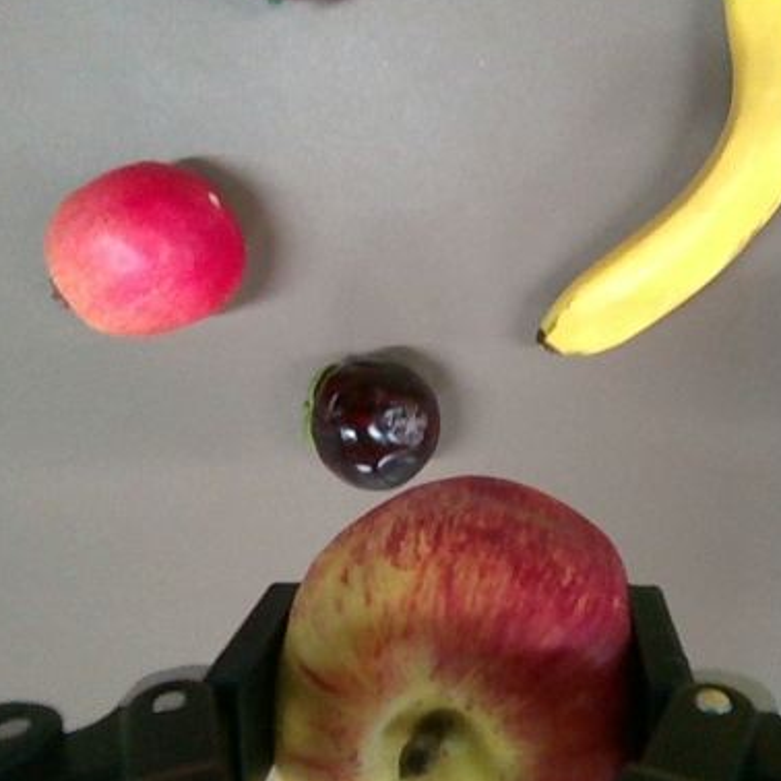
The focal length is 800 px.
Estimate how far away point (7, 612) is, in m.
0.470
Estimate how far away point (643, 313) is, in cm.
34.8
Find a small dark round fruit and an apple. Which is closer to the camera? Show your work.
Small dark round fruit: pixel (375, 422), depth ≈ 35.8 cm
Apple: pixel (455, 635), depth ≈ 12.2 cm
Comparison: 12.2 < 35.8
Closer: apple
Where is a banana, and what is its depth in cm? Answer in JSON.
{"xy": [722, 149], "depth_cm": 32.7}
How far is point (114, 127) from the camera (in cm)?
37.5
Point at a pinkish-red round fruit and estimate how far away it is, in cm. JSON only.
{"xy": [145, 246], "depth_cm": 32.5}
